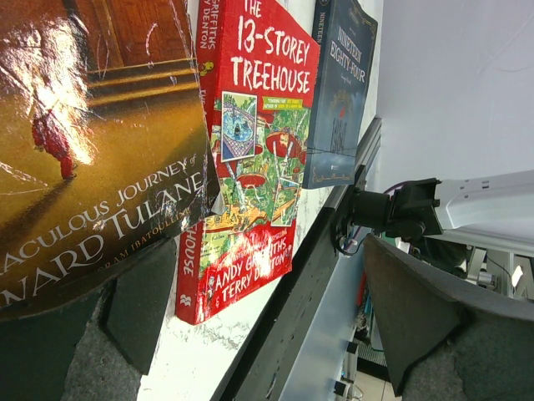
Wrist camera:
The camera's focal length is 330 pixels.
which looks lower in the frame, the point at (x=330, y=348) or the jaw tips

the point at (x=330, y=348)

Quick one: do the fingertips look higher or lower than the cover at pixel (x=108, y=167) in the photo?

lower

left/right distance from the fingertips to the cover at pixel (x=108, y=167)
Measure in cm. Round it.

left 5 cm

